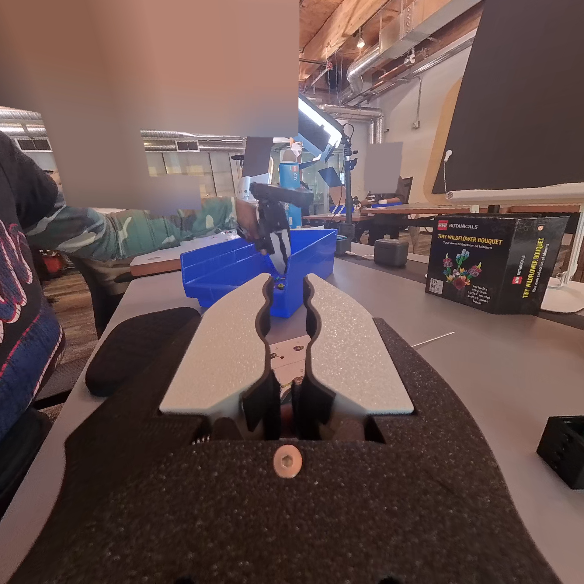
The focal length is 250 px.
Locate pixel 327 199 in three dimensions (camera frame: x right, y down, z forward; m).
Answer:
(0.551, -1.445, 3.810)

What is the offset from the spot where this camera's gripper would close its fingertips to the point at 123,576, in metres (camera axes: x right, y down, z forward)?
(-0.024, 0.051, -0.108)

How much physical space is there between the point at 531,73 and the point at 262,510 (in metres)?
0.62

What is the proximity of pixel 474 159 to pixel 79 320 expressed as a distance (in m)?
3.03

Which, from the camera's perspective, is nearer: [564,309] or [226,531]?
[226,531]

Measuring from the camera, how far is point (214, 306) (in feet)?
0.33

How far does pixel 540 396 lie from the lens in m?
0.21

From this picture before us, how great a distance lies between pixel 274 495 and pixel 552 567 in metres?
0.18

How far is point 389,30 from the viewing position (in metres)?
3.10

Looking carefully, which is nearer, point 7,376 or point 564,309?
point 7,376

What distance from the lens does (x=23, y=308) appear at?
23.0cm

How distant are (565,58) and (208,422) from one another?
1.981 feet

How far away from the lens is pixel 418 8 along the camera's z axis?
9.004 ft

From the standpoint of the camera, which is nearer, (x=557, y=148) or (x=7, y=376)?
(x=7, y=376)

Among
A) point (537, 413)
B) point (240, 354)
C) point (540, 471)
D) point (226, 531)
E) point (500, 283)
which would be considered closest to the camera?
point (226, 531)

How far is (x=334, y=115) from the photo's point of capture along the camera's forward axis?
4879 mm

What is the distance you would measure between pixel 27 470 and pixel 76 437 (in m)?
0.04

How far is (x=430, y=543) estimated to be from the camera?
0.132ft

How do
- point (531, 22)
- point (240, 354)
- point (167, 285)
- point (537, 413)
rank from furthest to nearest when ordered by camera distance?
point (167, 285)
point (531, 22)
point (537, 413)
point (240, 354)

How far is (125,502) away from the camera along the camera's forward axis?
0.04m

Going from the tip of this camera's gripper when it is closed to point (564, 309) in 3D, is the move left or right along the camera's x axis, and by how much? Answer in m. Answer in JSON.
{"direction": "right", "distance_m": 0.384}

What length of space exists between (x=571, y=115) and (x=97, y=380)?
0.68 m

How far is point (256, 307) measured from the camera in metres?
0.10

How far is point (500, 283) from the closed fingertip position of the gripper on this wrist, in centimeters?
34.7

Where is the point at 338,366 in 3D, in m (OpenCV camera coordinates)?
(0.014, 0.023, 0.076)

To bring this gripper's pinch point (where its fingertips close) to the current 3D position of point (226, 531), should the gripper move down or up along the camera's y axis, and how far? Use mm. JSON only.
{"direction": "down", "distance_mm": 48}

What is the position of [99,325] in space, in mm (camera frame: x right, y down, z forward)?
(-809, 139, 1032)
